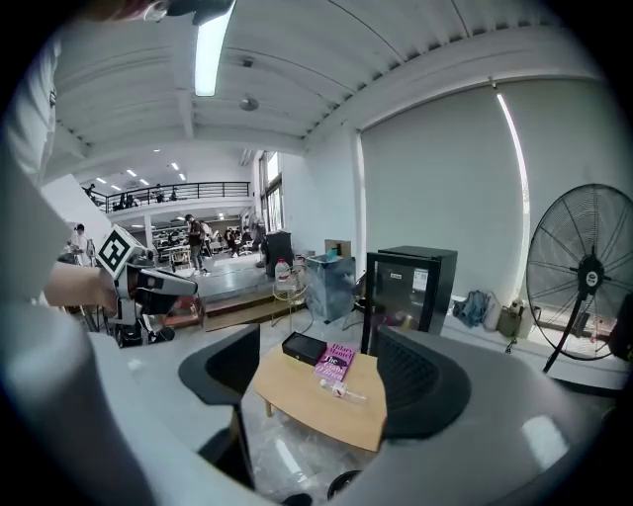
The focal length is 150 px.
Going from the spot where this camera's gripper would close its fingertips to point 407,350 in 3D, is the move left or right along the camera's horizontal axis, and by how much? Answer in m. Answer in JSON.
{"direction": "right", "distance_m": 0.051}

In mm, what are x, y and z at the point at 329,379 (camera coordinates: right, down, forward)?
(77, 629, 631)

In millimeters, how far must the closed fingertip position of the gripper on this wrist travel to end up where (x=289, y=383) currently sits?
810

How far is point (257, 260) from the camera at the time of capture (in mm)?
4885

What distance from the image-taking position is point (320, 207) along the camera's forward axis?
243.7cm

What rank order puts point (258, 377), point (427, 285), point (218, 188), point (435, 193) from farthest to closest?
point (218, 188) > point (435, 193) > point (258, 377) > point (427, 285)

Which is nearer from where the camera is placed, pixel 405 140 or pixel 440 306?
pixel 440 306

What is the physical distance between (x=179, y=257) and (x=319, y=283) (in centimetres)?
354.7

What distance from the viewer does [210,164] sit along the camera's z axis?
5.819 metres

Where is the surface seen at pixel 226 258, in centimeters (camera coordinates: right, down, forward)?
(-346.8, 14.7, 540.2)

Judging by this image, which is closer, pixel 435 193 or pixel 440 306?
pixel 440 306

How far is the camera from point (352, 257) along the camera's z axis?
75.98 inches

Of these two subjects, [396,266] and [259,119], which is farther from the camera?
[259,119]

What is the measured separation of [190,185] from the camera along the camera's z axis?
18.734 ft

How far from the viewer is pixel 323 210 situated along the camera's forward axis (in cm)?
239.7

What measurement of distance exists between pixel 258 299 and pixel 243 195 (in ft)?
22.136

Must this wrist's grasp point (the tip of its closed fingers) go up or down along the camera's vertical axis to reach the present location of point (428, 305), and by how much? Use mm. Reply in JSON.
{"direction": "down", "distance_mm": 188}

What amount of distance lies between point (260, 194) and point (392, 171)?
636.4cm

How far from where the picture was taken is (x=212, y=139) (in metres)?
1.658

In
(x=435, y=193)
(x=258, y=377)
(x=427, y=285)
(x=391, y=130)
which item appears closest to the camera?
(x=427, y=285)

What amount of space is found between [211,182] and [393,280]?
27.807ft

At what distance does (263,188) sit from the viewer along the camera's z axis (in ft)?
20.340

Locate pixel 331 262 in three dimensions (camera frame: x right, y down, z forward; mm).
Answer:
(198, 90, 1727)

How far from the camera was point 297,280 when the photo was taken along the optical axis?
6.706ft

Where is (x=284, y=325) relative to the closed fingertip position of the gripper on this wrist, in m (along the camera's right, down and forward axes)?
(-0.385, 0.867, 1.718)

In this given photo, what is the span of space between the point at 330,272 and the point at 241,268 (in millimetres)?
3077

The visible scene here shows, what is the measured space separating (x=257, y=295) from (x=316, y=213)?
170.3 centimetres
